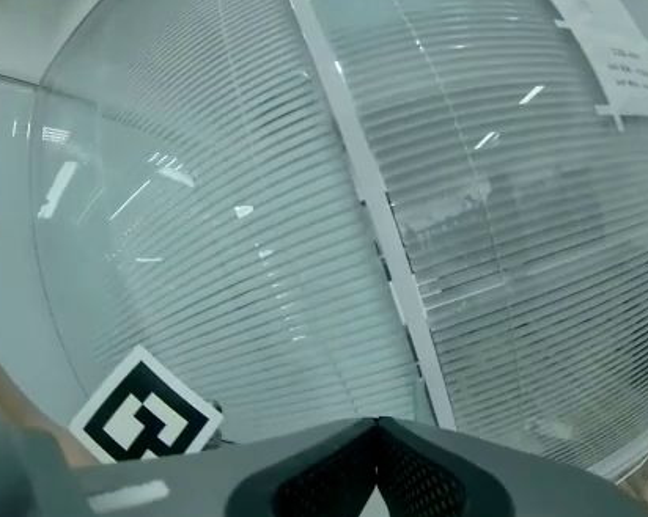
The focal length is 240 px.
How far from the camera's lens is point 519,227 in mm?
328

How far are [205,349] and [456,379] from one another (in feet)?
1.807

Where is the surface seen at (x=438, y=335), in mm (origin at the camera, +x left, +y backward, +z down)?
(-202, -373, 135)

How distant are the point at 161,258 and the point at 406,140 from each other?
558 mm

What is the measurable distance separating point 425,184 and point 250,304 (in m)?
0.390

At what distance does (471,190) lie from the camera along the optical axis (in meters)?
0.349

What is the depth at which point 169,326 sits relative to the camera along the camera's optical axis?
53.0cm

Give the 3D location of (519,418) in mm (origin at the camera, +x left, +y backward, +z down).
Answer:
(-426, -332, 349)

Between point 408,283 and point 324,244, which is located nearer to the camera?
point 408,283

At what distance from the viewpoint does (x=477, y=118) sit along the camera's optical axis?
33.7 cm

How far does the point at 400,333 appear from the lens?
0.403 m

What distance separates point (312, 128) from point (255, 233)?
215 millimetres

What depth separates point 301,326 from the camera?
1.469ft

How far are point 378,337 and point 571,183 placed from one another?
0.477m

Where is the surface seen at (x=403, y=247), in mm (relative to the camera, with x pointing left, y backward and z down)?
(-124, -361, -20)

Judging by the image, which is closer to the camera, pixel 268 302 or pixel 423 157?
pixel 423 157

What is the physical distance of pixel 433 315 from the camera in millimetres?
375

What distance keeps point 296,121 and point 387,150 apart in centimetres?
17.5

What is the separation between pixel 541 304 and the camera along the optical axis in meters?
0.319

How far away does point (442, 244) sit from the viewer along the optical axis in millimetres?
368

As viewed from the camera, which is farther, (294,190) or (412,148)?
(294,190)
